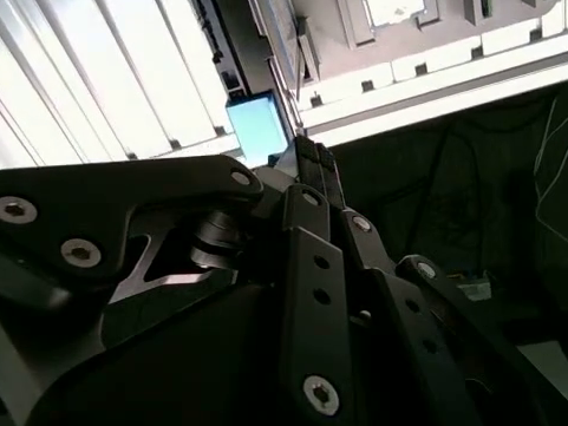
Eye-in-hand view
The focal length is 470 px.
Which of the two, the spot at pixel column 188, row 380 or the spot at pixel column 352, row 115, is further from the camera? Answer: The spot at pixel column 352, row 115.
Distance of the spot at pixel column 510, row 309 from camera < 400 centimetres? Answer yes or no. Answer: Yes.
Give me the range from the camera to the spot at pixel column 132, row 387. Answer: Roughly 6.2 centimetres.
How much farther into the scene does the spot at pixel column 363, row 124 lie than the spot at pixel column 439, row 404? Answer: Roughly 28.9 centimetres.
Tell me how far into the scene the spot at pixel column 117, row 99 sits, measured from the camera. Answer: Roughly 35.5 centimetres.
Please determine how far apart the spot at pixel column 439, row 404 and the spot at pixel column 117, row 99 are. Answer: Roughly 34.1 centimetres.
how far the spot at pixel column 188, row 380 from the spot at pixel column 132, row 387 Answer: Roughly 0.8 centimetres.
